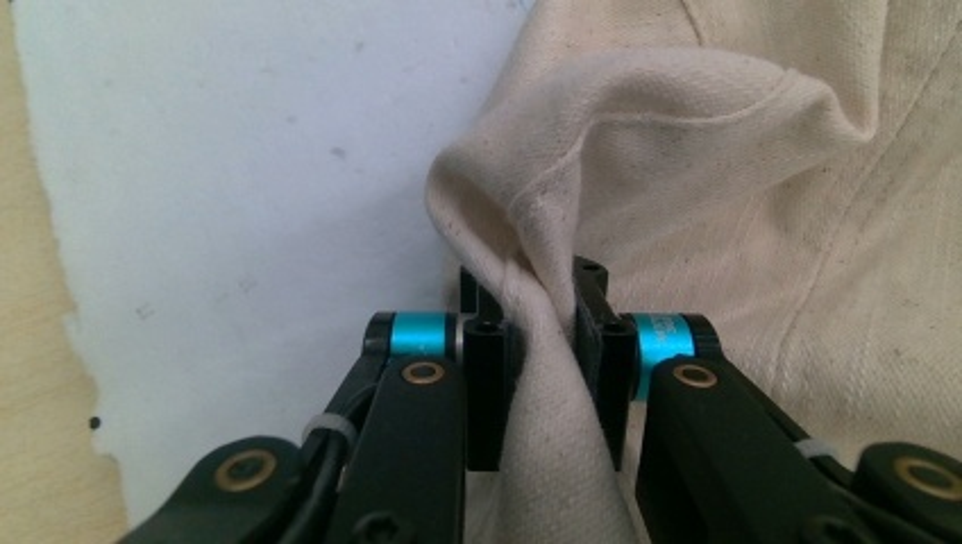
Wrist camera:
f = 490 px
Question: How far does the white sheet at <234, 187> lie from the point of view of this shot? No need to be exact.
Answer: Roughly 12 cm

